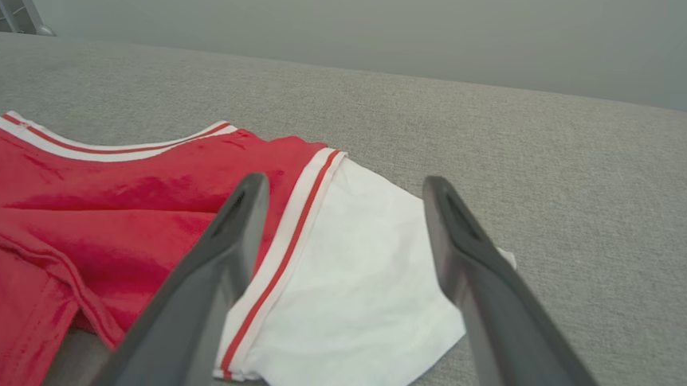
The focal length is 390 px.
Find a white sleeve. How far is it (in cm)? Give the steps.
Location: (362, 325)
Endpoints: (289, 281), (442, 354)
Size in the image = √((442 - 289)² + (354 - 281)²) = 170 px
Actual size ≈ 7.7 cm
Depth = focal length × actual size / size in the image = 390 × 7.7 / 170 = 17.7 cm
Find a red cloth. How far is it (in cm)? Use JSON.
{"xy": [22, 237], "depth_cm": 17.0}
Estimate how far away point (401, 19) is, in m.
0.545
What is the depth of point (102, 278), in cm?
18.2
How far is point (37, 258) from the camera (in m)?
0.167
